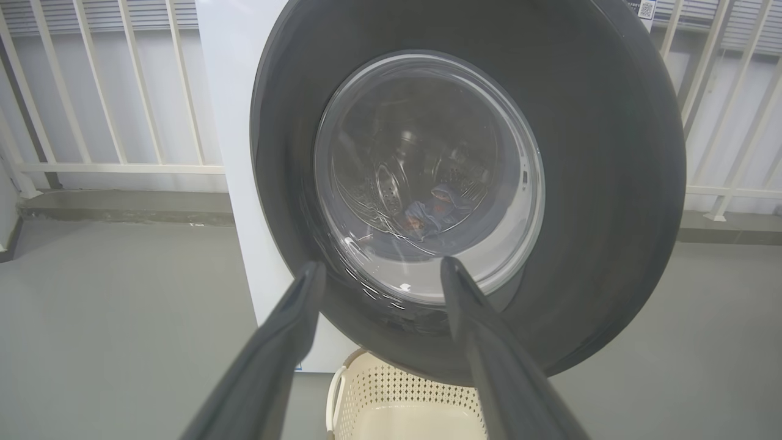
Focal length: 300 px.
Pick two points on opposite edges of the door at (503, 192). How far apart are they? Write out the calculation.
Physical span ≈ 48.4 cm
Endpoints: (257, 192), (684, 192)
Span in the image = 684 − 257 = 427 px
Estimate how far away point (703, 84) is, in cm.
128.8
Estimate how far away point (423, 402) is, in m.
0.625
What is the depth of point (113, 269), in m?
1.034
